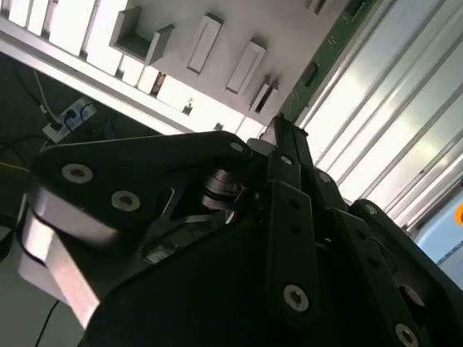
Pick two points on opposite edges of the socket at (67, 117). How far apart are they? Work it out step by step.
Physical size ≈ 7.7 cm
Endpoints: (63, 111), (76, 128)
Apparent size = √((76 − 63)² + (128 − 111)²) = 21 px
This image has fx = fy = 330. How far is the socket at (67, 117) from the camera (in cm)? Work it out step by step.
Depth = focal length × physical size ÷ apparent size = 330 × 7.7 ÷ 21 = 121.0 cm
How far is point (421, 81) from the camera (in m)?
0.341
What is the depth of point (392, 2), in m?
0.305
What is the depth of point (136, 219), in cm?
7.1
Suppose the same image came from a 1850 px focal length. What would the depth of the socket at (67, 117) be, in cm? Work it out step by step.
Depth = focal length × physical size ÷ apparent size = 1850 × 7.7 ÷ 21 = 678.3 cm
